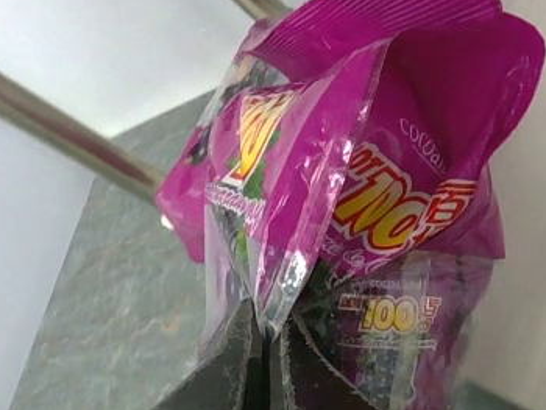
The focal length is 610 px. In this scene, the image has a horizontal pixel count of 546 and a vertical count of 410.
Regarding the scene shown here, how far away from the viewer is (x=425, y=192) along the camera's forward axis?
13.8 cm

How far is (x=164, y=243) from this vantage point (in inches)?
22.93

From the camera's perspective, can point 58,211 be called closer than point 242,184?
No

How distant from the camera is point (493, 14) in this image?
12.4cm

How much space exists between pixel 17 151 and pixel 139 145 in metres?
0.18

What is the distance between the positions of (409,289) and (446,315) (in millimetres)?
14

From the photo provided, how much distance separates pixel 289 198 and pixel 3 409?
66.0 centimetres

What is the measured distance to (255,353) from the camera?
109 mm

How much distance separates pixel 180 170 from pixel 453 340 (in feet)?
0.68

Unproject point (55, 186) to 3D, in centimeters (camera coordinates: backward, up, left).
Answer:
(-81.4, 2.5, 28.9)

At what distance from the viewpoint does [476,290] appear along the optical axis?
15.4cm

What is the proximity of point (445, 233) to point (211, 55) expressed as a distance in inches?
21.25

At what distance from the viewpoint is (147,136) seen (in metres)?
0.73

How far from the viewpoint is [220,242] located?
0.15m

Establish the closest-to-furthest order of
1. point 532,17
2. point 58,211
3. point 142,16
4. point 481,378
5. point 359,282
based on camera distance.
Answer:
point 359,282 → point 481,378 → point 532,17 → point 142,16 → point 58,211

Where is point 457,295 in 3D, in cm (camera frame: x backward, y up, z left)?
(-14.7, -2.2, -4.5)

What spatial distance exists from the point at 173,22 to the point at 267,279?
537mm

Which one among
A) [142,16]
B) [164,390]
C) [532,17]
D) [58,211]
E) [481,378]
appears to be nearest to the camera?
[481,378]

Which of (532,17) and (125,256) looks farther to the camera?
(125,256)

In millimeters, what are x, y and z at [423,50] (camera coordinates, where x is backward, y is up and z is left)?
(-135, 34, -33)

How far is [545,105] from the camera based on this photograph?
0.909 ft

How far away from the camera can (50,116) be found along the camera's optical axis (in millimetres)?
386
